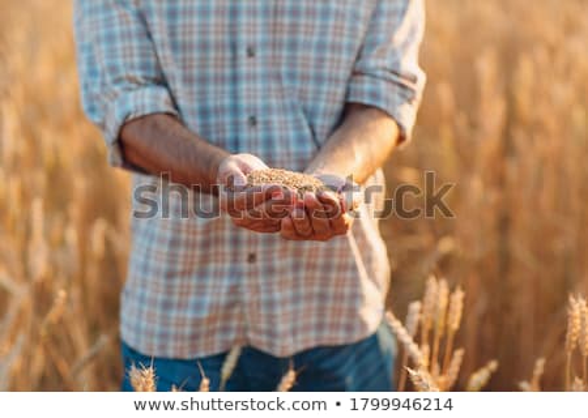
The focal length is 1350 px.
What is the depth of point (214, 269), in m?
1.882
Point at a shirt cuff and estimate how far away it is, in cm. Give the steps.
Location: (131, 112)
Endpoints: (107, 148), (160, 86)
Apparent size = sqrt((160 - 107)**2 + (148 - 86)**2) = 82 px
True size ~ 11.0 cm
Depth = focal length * true size / apparent size = 1350 * 11.0 / 82 = 181.1 cm
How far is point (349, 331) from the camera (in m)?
1.946
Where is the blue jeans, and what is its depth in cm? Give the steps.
Location: (271, 370)
Endpoints: (124, 375), (393, 362)
Apparent size = sqrt((393 - 124)**2 + (375 - 362)**2) = 269 px
True size ~ 38.9 cm
Depth = focal length * true size / apparent size = 1350 * 38.9 / 269 = 195.2 cm
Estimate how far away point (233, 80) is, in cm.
187.5
